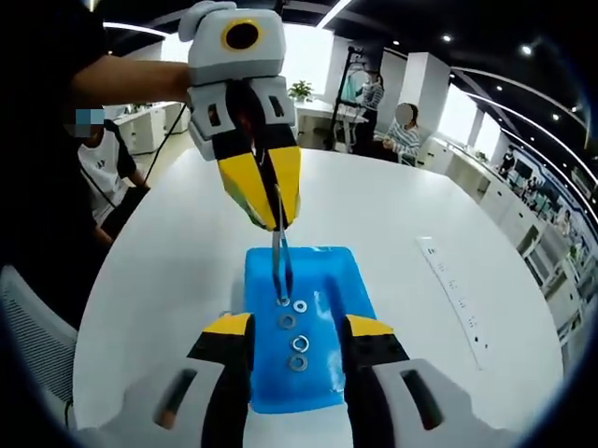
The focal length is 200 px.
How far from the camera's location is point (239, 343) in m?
0.074

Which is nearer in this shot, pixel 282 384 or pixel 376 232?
pixel 282 384

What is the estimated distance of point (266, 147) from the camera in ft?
0.375

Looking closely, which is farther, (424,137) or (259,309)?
(424,137)

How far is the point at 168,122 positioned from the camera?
2.784 metres

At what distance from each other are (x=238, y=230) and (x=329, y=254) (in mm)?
156

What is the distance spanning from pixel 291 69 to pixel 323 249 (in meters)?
4.064

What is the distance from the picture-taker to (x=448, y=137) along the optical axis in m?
3.357

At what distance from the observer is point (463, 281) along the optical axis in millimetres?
278

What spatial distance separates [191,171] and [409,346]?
57.5cm

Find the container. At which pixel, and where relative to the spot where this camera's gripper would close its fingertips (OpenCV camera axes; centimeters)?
(327, 281), offset (3.2, 0.8, 12.5)

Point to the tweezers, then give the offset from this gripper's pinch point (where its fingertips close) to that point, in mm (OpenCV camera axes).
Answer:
(278,253), offset (-17, -46, 1)

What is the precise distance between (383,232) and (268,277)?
0.236 m

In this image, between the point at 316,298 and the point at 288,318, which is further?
the point at 316,298

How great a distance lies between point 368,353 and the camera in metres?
0.067

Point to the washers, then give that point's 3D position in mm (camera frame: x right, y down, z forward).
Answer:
(299, 344), at (0, 124, 184)

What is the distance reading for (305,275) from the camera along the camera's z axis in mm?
248

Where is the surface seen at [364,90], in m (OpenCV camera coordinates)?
(0.606, -1.291, 1.439)

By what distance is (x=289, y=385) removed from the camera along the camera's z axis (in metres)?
0.148

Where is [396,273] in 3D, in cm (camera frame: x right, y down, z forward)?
(15.3, 7.1, 28.1)
